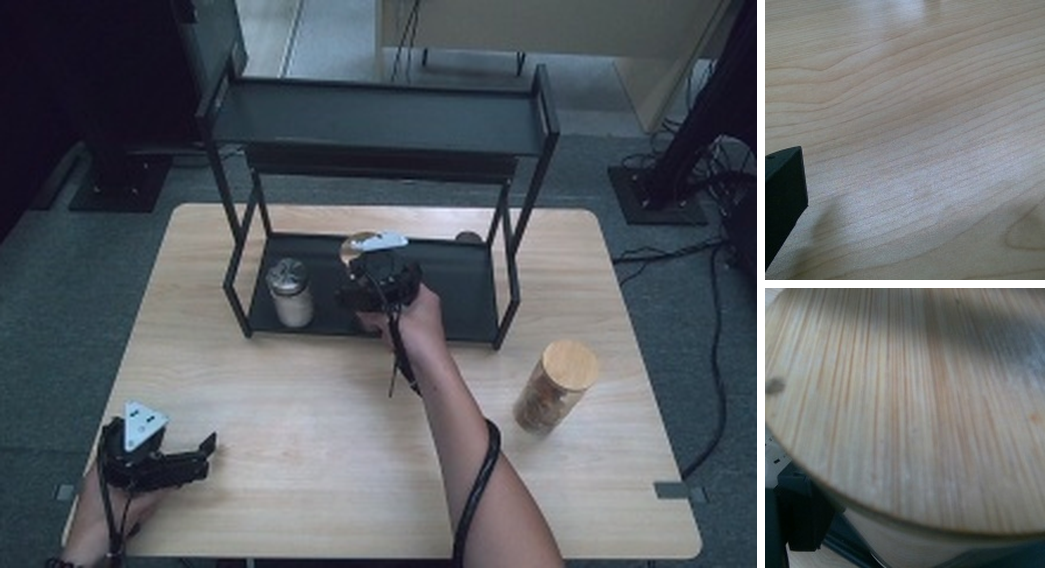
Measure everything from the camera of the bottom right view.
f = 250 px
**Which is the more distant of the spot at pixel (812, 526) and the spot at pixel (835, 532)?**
the spot at pixel (835, 532)

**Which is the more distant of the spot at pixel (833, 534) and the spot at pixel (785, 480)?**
the spot at pixel (833, 534)

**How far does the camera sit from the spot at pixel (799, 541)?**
8.5 cm

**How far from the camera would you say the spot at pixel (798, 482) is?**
8.0 cm

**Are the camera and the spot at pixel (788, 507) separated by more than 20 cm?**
nope

